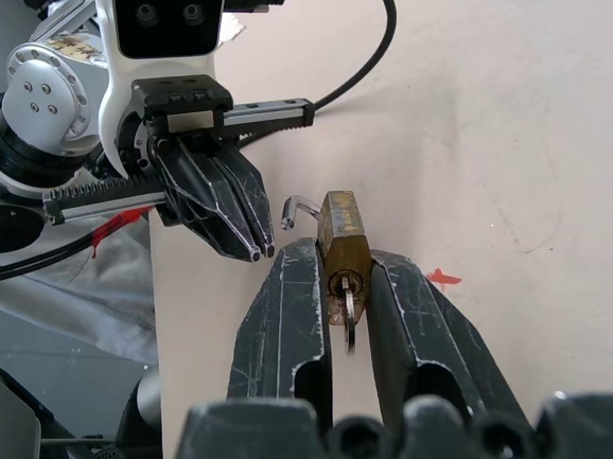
Of the small silver key at <347, 303> and pixel <606, 356>, the more remote from the camera is pixel <606, 356>.
From the viewpoint of this photo, the brass padlock at <343, 232> is 89 mm away.
Of pixel <244, 227> and pixel <174, 408>, the more remote from the camera is pixel <174, 408>.
The range from the camera to pixel <454, 269> is 200 mm.
